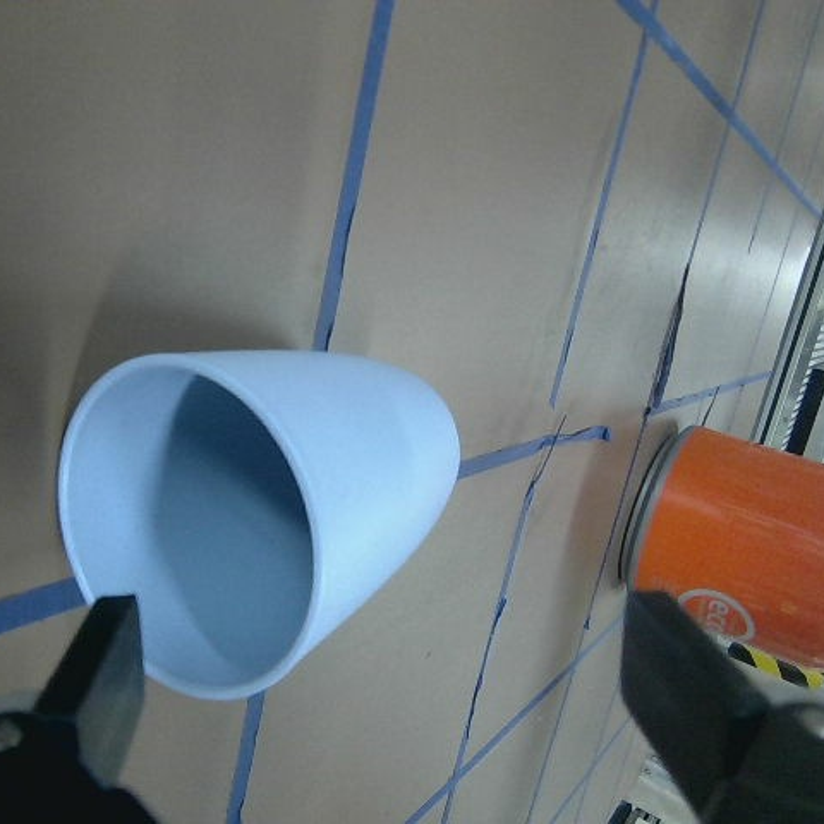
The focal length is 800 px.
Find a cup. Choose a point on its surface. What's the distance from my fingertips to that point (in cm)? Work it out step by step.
Where the fingertips would meet: pixel (380, 604), depth ~ 15.9 cm
Cup: pixel (246, 490), depth ~ 25.2 cm
Forward = object depth - fingertip depth = 25.2 - 15.9 = 9.3 cm
Right of the fingertips ~ -3.5 cm
Down from the fingertips ~ -1.3 cm
Total distance = sqrt(forward**2 + right**2 + down**2) = sqrt(9.3**2 + (-3.5)**2 + (-1.3)**2) = 10.0 cm
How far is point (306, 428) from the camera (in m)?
0.170
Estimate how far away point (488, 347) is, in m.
0.385
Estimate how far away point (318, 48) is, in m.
0.233
